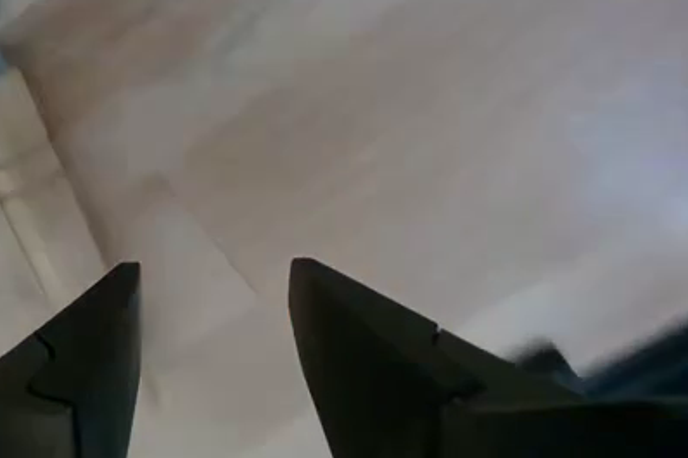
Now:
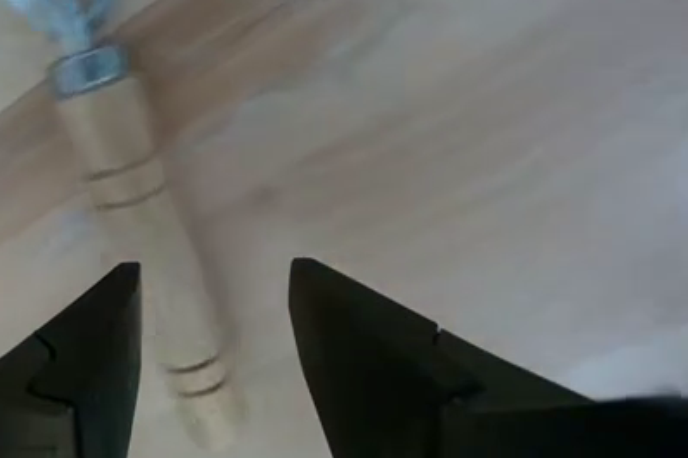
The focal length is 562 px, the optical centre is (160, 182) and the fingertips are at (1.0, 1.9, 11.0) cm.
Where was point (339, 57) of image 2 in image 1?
[212, 50]
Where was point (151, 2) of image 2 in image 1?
[31, 3]
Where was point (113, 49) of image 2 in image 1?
out of view
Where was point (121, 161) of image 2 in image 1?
[11, 154]
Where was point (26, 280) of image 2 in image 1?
out of view
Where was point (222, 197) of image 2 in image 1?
[118, 187]
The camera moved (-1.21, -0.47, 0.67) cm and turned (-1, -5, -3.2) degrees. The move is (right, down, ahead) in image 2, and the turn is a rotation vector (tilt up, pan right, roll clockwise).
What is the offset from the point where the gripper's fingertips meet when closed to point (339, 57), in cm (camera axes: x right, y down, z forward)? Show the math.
Match in image 1: (212, 50)
Lens distortion: small
With the camera's turn undone = (212, 50) rotated by (1, 5, 3.2) degrees = (270, 42)
Shift in x = 270 - 339 = -69 px
Pixels from centre = 270 - 160 = 110 px
Depth = (focal length * move right - pixels from centre * move ahead) / shift = (562 * (-1.21) - 110 * 0.67) / (-69) = (-680.02 - 73.7) / (-69) = -753.72 / (-69) = 10.9 cm
Right of the camera = (x - centre x) * depth / focal length = (339 - 160) * 10.9 / 562 = 3.5 cm
Down from the camera = (y - centre y) * depth / focal length = (57 - 182) * 10.9 / 562 = -2.4 cm
From the fingertips = (right, down, depth) - fingertips = (3.5, -2.4, 10.9) - (1.0, 1.9, 11.0) = (2.5, -4.3, -0.1) cm
If I closed now, would that point be between the fingertips? no
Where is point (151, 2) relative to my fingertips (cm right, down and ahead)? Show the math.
Match in image 1: (31, 3)
Lens distortion: small
With the camera's turn undone = (31, 3) rotated by (1, 5, 3.2) degrees = (91, -11)
Shift in x = 91 - 151 = -60 px
Pixels from centre = 91 - 160 = -69 px
Depth = (focal length * move right - pixels from centre * move ahead) / shift = (562 * (-1.21) - (-69) * 0.67) / (-60) = (-680.02 - (-46.23)) / (-60) = -633.79 / (-60) = 10.6 cm
Right of the camera = (x - centre x) * depth / focal length = (151 - 160) * 10.6 / 562 = -0.2 cm
Down from the camera = (y - centre y) * depth / focal length = (2 - 182) * 10.6 / 562 = -3.4 cm
From the fingertips = (right, down, depth) - fingertips = (-0.2, -3.4, 10.6) - (1.0, 1.9, 11.0) = (-1.2, -5.3, -0.4) cm
If I closed now, would that point be between the fingertips? no
